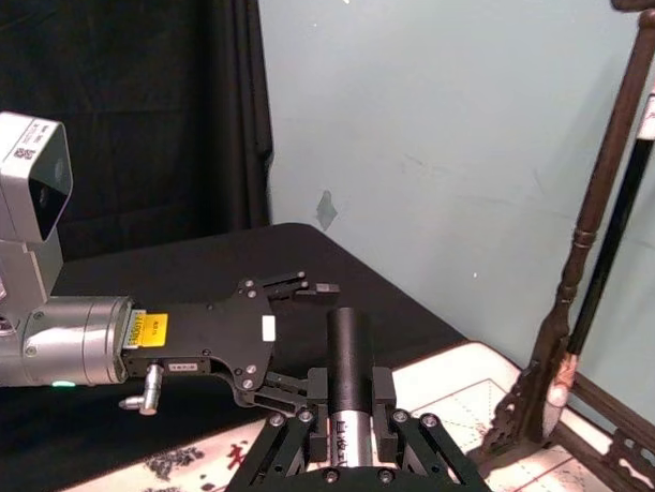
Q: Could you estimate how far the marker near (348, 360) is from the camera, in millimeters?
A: About 162 millimeters.
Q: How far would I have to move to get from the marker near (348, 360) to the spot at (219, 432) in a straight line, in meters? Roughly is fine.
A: I'd say 0.26 meters.
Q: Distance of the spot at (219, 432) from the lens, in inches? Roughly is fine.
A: 14 inches from the camera.
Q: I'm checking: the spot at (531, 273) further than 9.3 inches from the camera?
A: yes
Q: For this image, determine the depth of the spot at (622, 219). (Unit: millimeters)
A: Its depth is about 223 millimeters.
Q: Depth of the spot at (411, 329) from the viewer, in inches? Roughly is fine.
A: Around 20 inches.
